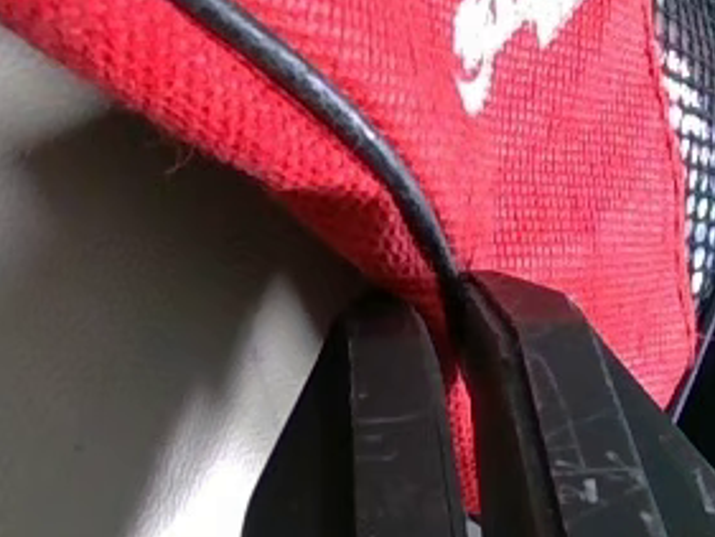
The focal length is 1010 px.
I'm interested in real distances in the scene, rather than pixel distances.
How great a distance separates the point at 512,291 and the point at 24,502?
4.7cm

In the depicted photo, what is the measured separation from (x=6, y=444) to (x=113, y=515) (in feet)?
0.049

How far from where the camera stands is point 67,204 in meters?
0.092

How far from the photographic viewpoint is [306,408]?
7.4cm

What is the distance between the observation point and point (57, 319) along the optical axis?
92mm

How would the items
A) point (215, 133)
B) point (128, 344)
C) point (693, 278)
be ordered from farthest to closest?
point (693, 278) → point (128, 344) → point (215, 133)

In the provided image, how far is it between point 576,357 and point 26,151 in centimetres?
5.0

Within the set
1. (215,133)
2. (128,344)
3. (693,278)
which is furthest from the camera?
(693,278)

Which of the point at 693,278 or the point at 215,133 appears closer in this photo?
the point at 215,133

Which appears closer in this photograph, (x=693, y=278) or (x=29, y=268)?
(x=29, y=268)

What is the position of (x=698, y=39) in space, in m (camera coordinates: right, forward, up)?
(0.067, 0.195, 0.045)

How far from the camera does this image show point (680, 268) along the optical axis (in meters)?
0.175

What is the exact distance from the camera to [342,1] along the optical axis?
0.250ft

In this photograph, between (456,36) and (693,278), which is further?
(693,278)

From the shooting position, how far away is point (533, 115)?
0.407 feet

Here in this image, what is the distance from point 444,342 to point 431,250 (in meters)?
0.010

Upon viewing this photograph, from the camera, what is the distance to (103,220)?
96mm

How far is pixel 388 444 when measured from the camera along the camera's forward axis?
0.070 m

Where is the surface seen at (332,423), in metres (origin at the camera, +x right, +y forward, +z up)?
(-0.002, 0.073, -0.011)

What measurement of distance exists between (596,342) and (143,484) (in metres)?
0.049

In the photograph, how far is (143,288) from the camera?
0.100m

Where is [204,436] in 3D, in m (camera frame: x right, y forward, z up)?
(-0.016, 0.108, -0.018)

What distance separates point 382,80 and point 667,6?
118mm
